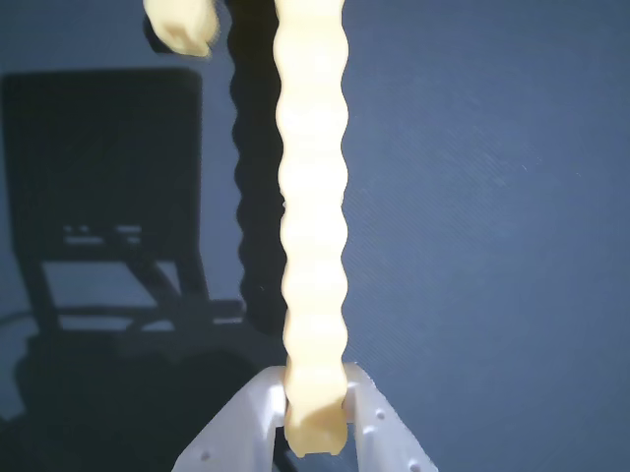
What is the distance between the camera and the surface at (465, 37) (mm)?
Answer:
approx. 138 mm
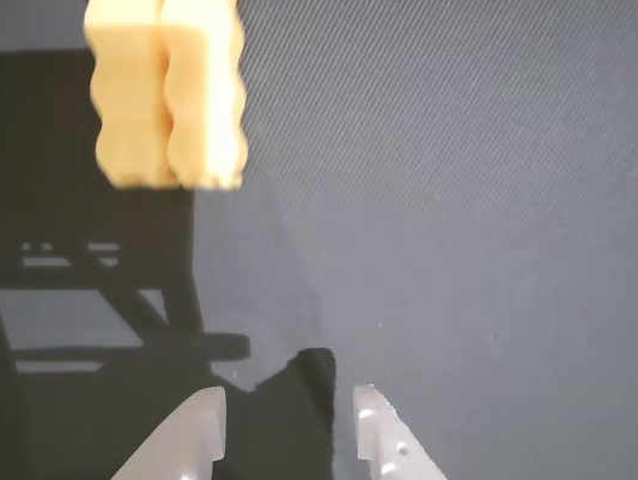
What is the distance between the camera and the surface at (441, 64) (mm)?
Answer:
approx. 124 mm
